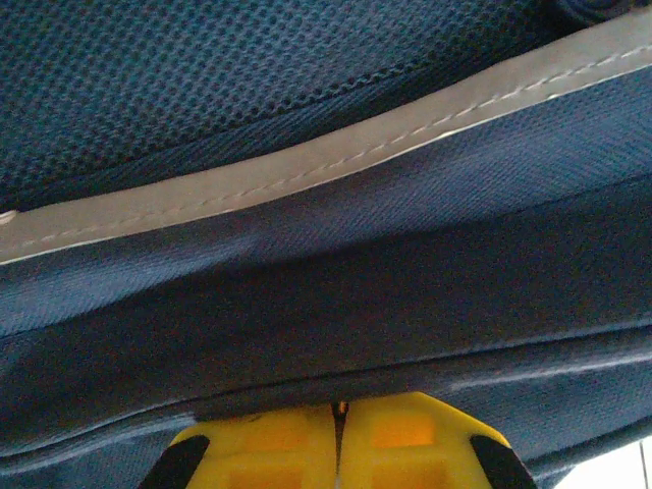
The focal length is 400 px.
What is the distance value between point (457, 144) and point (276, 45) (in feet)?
0.130

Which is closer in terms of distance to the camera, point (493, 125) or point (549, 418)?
point (493, 125)

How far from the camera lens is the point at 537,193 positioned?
0.293ft

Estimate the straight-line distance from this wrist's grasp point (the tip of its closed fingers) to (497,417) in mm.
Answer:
45

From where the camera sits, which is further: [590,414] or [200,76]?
[590,414]

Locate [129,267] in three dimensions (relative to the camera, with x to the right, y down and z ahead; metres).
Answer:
(-0.041, 0.004, 0.085)

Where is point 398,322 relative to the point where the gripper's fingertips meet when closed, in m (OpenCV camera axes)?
(0.013, -0.019, -0.014)

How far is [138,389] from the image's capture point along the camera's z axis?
82 mm

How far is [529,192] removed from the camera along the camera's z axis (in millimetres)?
89

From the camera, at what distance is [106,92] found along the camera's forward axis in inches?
2.95

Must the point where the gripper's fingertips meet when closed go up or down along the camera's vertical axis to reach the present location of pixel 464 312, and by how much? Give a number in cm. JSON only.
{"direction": "up", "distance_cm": 2.1}

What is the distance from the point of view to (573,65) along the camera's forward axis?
0.075 metres

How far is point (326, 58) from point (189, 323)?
6.2cm

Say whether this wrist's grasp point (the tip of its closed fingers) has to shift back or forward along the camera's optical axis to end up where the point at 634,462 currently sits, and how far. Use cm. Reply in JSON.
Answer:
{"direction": "forward", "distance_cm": 17.4}

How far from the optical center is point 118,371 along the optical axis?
0.087 meters

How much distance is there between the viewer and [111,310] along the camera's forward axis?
93mm

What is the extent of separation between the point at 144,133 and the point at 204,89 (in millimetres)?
15

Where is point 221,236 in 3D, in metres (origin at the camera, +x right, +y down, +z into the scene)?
(-0.021, -0.002, 0.084)

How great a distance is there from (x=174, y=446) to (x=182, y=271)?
3.7cm

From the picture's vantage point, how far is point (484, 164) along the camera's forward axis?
0.267ft

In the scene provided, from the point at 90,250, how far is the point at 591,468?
31.3cm

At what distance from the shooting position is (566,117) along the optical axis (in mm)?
78

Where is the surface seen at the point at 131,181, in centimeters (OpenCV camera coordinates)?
(-3.9, -1.3, 8.1)
